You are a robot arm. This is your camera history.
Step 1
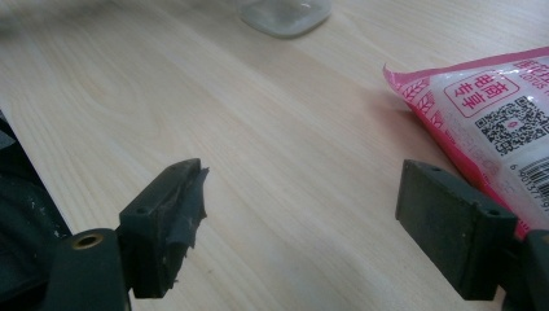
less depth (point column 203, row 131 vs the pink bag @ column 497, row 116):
The pink bag @ column 497, row 116
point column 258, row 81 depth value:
200 mm
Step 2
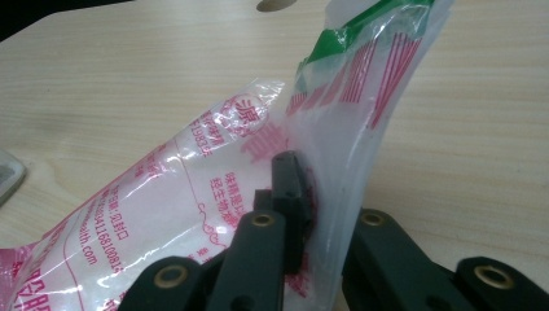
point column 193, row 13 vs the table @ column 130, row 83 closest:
The table @ column 130, row 83
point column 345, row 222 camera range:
72 mm
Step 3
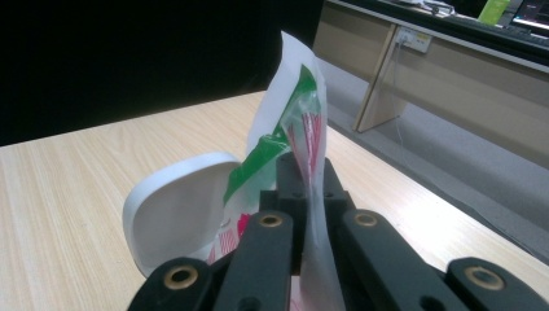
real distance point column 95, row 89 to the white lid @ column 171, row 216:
672 mm
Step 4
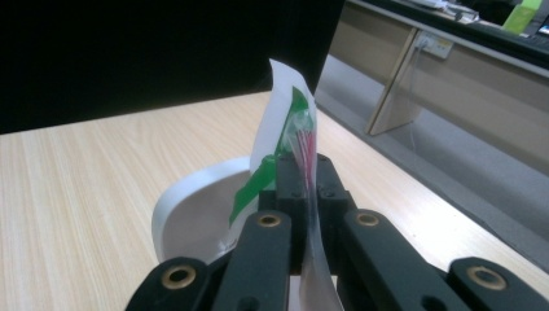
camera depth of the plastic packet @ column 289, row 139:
112 mm
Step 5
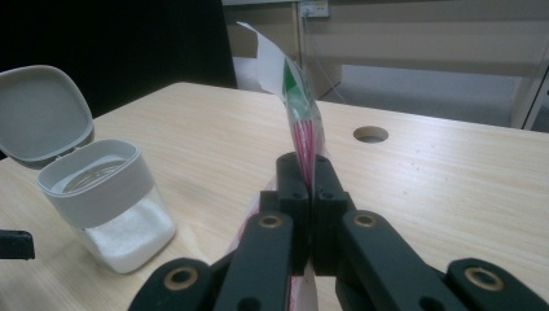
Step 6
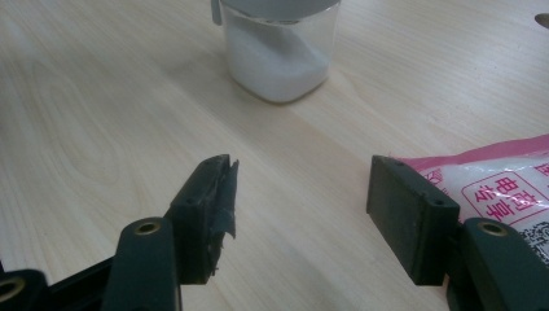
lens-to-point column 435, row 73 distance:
246 mm
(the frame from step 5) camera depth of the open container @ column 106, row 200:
225 mm
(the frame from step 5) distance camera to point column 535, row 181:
282 mm
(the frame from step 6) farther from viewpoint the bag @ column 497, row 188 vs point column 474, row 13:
Point column 474, row 13
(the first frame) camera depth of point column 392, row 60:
212 mm
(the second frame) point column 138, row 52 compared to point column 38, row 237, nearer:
Point column 38, row 237
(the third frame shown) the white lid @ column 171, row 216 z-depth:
150 mm
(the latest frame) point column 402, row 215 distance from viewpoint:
80 mm
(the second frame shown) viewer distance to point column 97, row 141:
222 mm
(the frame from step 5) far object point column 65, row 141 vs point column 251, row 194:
Point column 251, row 194
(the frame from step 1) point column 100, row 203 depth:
148 mm
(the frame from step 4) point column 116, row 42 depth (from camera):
640 mm
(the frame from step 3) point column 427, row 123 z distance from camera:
1996 mm
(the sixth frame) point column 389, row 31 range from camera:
289 mm
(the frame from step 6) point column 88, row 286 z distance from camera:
62 mm
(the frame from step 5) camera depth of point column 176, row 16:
1063 mm
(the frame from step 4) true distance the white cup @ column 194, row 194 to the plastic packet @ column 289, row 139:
53 mm
